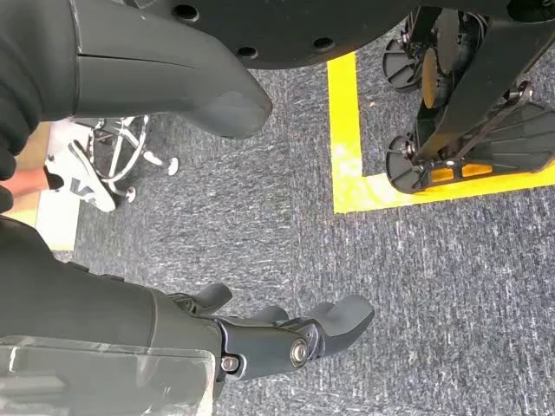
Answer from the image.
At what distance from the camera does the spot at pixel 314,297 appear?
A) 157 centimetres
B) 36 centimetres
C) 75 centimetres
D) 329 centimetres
C

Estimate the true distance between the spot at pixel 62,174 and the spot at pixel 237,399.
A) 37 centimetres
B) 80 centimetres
B

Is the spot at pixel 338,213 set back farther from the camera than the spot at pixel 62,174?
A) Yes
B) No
B

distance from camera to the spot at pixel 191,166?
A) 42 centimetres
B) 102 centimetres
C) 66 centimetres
B

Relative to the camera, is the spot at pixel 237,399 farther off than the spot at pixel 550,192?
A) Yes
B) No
A

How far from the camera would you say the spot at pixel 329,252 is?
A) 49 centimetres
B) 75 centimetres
B

